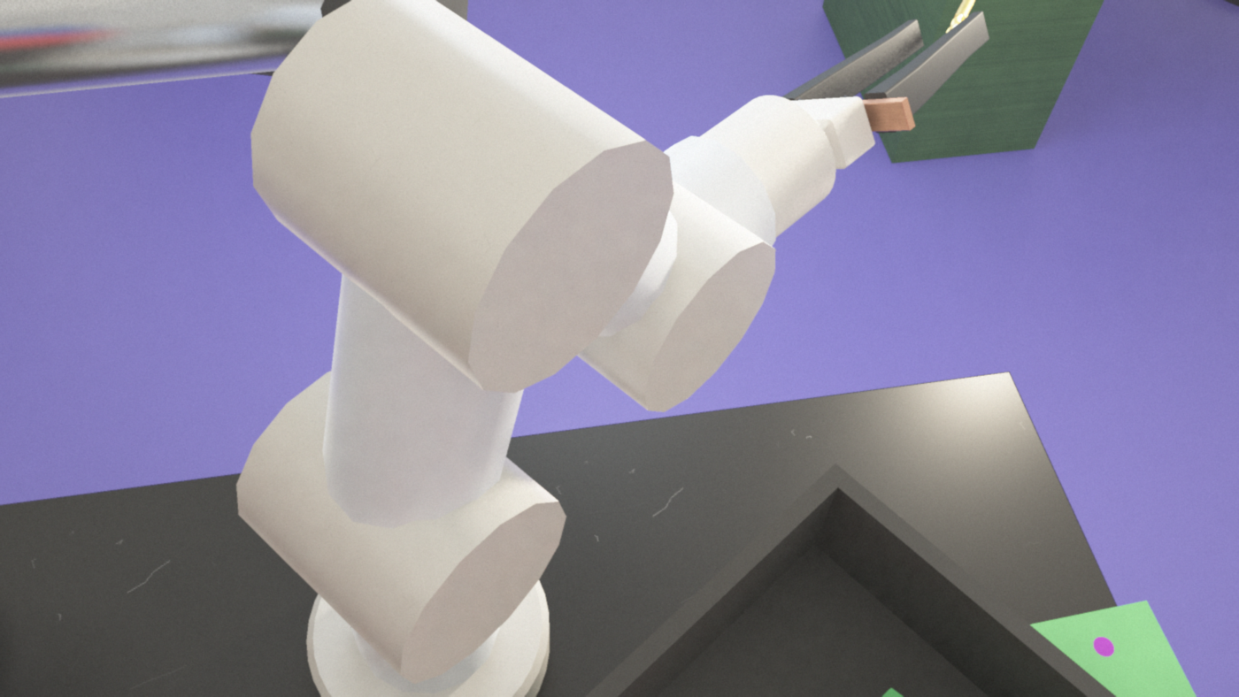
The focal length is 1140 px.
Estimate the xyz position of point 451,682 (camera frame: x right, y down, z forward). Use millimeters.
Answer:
(-88, 175, 597)

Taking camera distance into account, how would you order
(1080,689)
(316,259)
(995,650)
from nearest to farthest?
(1080,689) → (995,650) → (316,259)

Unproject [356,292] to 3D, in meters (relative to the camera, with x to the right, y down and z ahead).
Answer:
(-0.093, -0.020, 0.404)

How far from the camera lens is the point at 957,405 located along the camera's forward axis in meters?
0.766

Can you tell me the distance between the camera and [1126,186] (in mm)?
1788

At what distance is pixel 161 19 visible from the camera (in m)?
0.473

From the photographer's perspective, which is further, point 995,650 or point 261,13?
point 995,650

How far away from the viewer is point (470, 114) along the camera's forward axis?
35.4cm

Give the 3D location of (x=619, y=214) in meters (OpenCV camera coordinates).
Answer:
(0.000, -0.045, 0.382)

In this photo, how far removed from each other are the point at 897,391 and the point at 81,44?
1.746 ft

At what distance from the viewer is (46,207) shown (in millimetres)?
1659

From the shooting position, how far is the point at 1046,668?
1.925 feet

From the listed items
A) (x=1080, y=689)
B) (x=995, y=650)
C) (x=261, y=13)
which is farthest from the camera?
(x=995, y=650)

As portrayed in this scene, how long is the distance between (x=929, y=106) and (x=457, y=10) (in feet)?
4.162

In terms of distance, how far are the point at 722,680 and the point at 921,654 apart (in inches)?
4.64

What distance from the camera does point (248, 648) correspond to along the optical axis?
64.6cm

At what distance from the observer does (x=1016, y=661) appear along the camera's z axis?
1.981 ft

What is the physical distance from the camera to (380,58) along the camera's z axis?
367 millimetres

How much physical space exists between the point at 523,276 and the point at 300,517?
190 millimetres

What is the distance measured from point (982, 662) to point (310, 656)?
1.203ft

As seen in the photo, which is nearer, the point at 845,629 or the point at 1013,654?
the point at 1013,654

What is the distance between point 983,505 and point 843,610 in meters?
0.124
